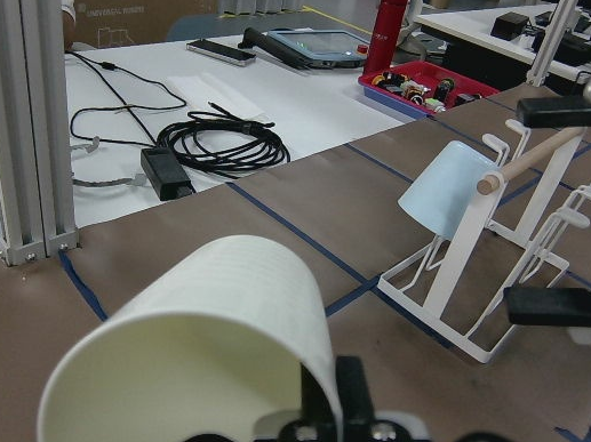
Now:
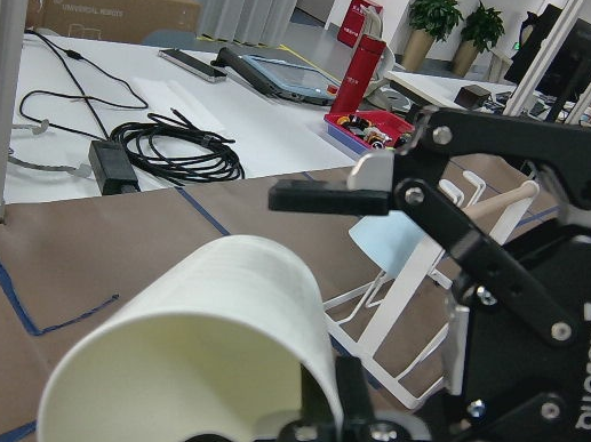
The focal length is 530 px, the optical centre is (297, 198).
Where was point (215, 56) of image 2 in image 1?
[241, 38]
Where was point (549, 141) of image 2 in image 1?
moved
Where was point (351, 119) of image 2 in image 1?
[386, 76]
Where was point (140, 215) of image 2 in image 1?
[198, 216]
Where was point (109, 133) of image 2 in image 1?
[155, 138]
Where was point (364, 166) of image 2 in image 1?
moved
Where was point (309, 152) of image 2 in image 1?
[348, 119]
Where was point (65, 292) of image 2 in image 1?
hidden
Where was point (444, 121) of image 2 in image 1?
moved
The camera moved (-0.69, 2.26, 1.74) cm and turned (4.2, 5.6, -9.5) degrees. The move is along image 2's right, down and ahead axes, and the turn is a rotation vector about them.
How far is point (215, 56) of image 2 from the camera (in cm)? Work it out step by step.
Match in image 1: (241, 38)
Lens distortion: small
Without the rotation = (241, 38) rotated by (-4.2, -5.6, 9.5) degrees = (214, 66)
Disparity in y = 66 - 56 = 10 px
Pixels from centre = 66 - 198 = -132 px
Depth = (focal length * move down - pixels from centre * move ahead) / disparity = (530 * 2.26 - (-132) * 1.74) / 10 = (1197.8 - (-229.68)) / 10 = 1427.48 / 10 = 142.7 cm
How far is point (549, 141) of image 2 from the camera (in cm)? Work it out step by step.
Match in image 1: it moved, so can't triangulate
Depth: about 15.0 cm
